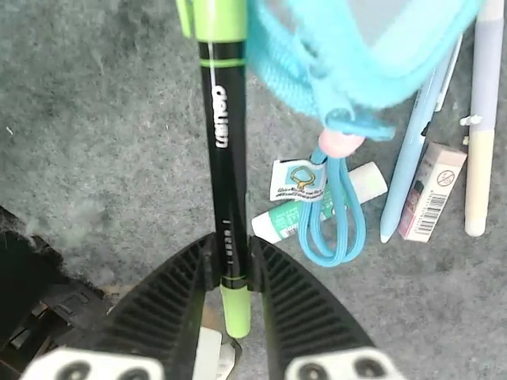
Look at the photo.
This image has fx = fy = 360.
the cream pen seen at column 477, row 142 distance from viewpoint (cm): 20.2
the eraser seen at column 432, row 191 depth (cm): 20.7
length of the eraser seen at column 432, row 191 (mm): 60
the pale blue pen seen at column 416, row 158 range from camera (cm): 20.4
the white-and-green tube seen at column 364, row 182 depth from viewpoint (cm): 20.2
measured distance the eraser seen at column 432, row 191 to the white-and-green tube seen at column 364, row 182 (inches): 1.6
